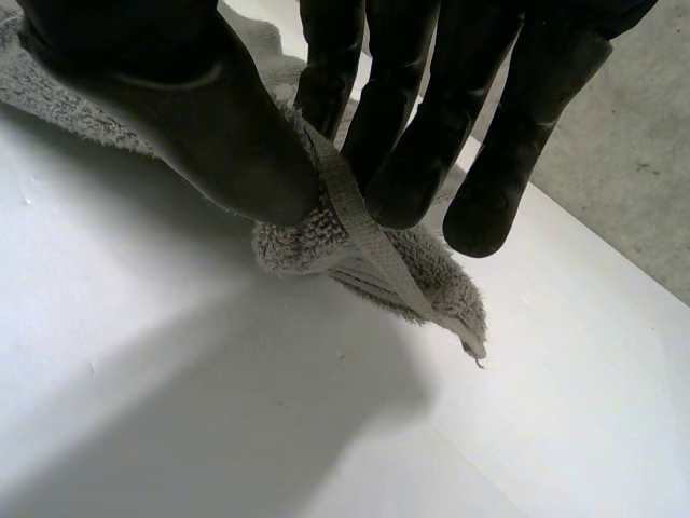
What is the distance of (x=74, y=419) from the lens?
5.42 inches

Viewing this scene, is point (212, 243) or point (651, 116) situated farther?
point (651, 116)

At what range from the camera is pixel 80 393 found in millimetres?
144

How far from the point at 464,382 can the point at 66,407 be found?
191 millimetres

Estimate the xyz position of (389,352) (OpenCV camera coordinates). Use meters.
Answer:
(0.026, 0.052, 0.228)

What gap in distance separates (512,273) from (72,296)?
336 millimetres

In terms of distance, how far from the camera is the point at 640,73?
0.543 meters

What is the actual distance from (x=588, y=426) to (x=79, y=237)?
0.310 m

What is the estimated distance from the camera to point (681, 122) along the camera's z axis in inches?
21.20

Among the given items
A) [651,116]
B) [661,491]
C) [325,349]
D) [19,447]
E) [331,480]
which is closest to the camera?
[19,447]

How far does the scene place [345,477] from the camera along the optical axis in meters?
0.168

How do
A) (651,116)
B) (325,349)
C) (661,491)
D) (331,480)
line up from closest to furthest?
(331,480) < (325,349) < (661,491) < (651,116)

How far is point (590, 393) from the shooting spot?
29.9 cm

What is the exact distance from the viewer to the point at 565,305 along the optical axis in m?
0.384

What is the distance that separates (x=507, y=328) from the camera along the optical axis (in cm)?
30.5

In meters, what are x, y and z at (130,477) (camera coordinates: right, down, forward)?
(-0.067, 0.071, 0.134)

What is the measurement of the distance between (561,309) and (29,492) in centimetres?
38.2

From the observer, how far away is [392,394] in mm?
209

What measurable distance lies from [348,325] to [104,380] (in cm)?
11.6

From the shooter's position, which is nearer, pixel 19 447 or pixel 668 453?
pixel 19 447

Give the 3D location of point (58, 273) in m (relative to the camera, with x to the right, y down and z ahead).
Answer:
(-0.114, 0.007, 0.169)

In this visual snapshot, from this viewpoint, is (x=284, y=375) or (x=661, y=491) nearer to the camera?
(x=284, y=375)
